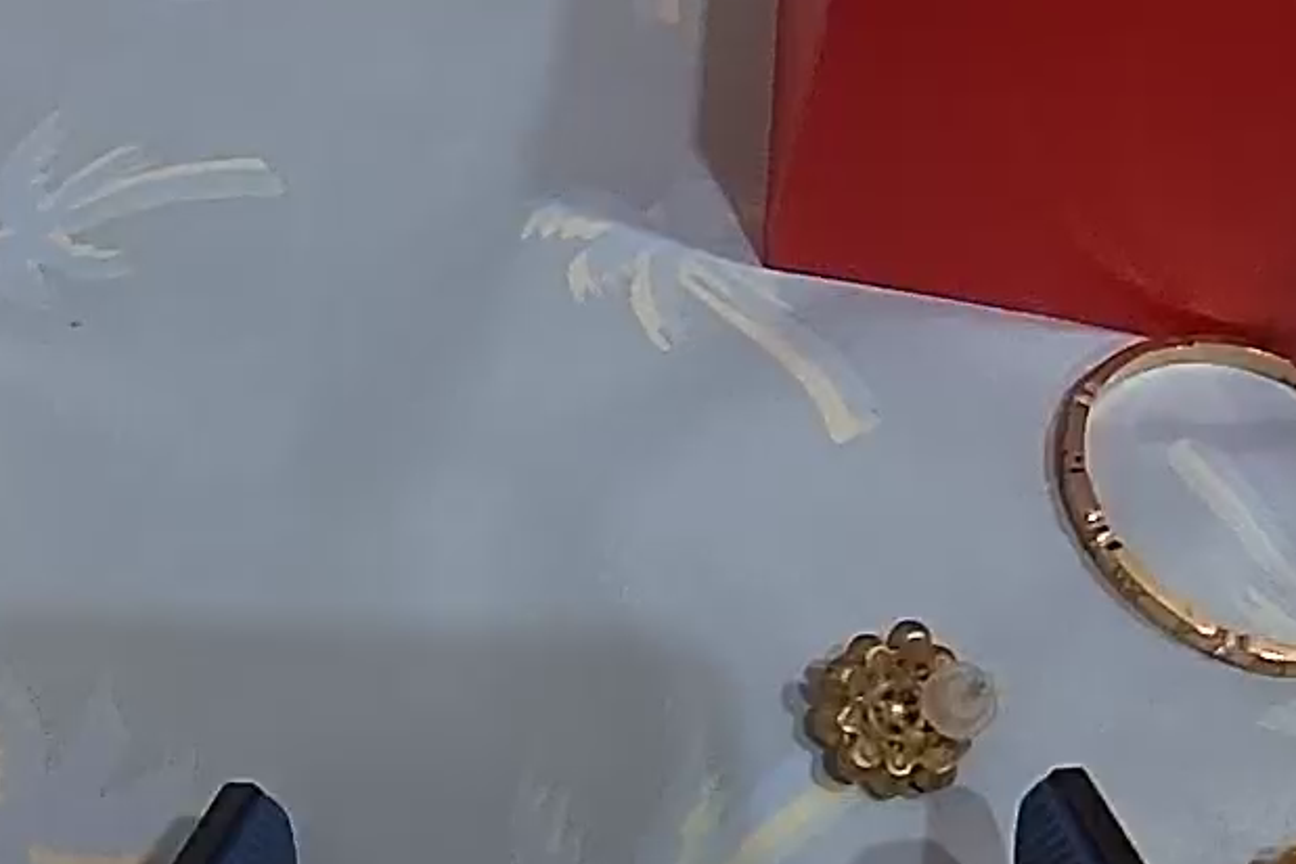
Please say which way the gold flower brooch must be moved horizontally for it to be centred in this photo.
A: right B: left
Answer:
B
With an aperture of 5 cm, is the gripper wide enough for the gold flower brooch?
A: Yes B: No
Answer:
A
